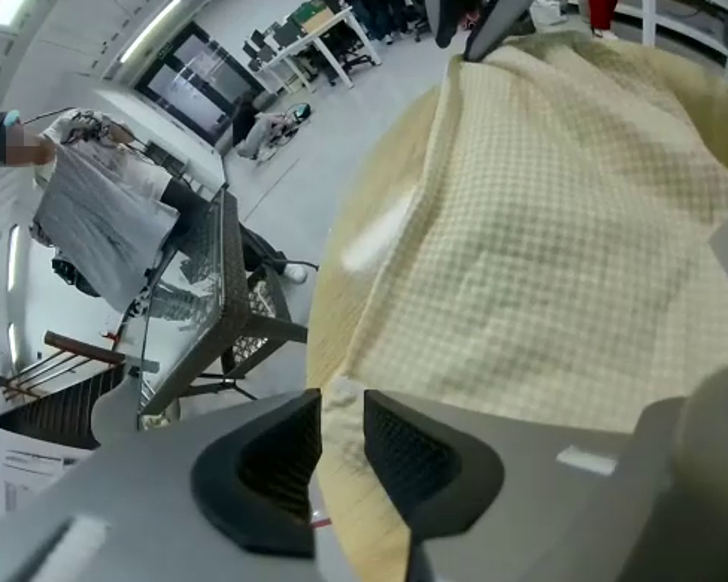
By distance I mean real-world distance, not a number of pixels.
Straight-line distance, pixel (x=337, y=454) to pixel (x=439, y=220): 18.2 centimeters.
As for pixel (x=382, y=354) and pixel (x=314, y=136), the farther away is pixel (x=314, y=136).
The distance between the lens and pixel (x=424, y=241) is 15.6 centimeters.
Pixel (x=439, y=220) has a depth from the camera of 15.3 centimeters.
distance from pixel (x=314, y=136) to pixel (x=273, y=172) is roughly 59.3 centimeters
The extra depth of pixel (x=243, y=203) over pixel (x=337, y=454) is 211.3 centimeters.
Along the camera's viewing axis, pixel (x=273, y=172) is 216.7 centimeters out.
